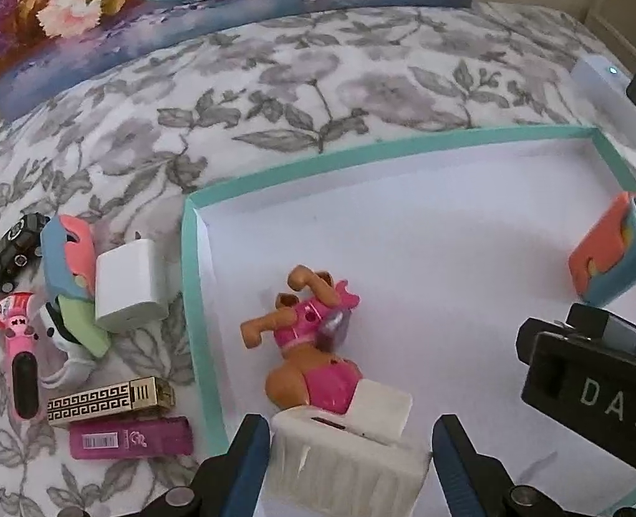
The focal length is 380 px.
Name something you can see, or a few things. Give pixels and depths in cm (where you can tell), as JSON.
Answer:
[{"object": "black toy car", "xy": [16, 250]}, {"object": "white ribbed block", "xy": [350, 459], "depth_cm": 9.7}, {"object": "magenta stick", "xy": [131, 440], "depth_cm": 16.6}, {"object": "orange-and-blue tape dispenser", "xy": [618, 253], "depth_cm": 15.1}, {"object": "pink toy dog", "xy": [309, 347], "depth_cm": 16.3}, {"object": "white charger", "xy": [131, 287], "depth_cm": 19.1}]

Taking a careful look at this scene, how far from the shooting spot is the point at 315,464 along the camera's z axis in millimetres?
101

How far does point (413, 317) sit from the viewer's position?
7.58 inches

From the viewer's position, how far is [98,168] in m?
0.276

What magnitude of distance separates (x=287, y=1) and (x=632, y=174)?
14.34 inches

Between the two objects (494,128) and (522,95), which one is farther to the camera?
(522,95)

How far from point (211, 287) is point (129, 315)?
0.164ft

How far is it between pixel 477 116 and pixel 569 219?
0.350 feet

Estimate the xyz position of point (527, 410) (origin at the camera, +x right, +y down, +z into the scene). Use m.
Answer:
(0.107, 0.074, 0.163)

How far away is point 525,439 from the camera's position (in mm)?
156

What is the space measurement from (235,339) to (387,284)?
3.39 inches

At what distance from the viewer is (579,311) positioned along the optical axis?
0.455ft

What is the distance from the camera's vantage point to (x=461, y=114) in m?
0.266

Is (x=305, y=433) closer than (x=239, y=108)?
Yes

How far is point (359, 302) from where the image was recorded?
199mm

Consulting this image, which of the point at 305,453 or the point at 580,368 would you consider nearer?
the point at 580,368

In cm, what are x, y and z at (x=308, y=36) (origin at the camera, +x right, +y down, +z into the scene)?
(-1.3, -22.2, 33.5)

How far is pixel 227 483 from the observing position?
75 mm
